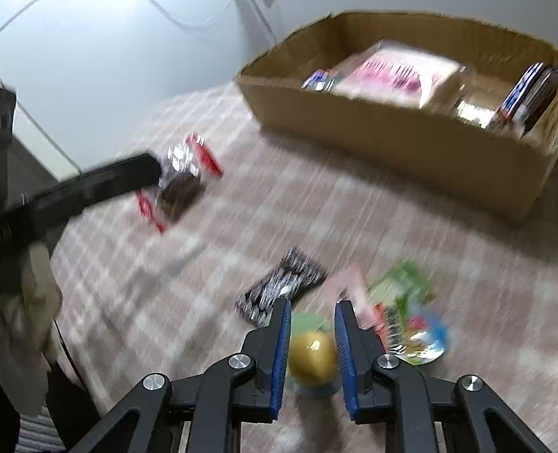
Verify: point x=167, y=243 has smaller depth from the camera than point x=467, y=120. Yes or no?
no
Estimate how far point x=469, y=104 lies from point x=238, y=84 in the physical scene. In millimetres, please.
~198 millimeters
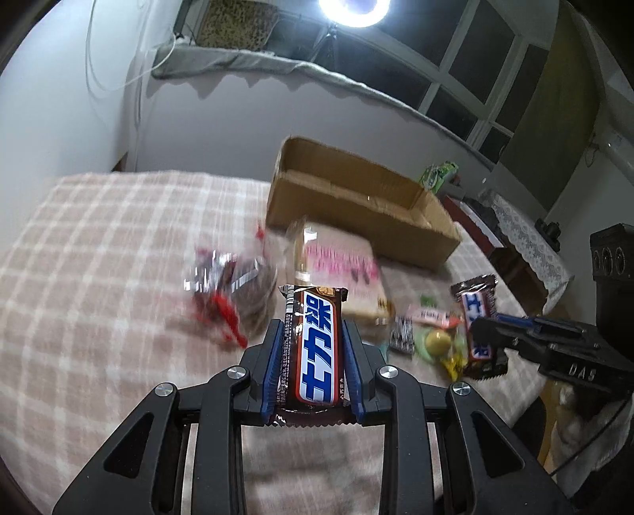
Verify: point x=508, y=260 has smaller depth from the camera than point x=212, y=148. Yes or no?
no
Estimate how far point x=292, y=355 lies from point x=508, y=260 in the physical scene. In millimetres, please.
~1688 millimeters
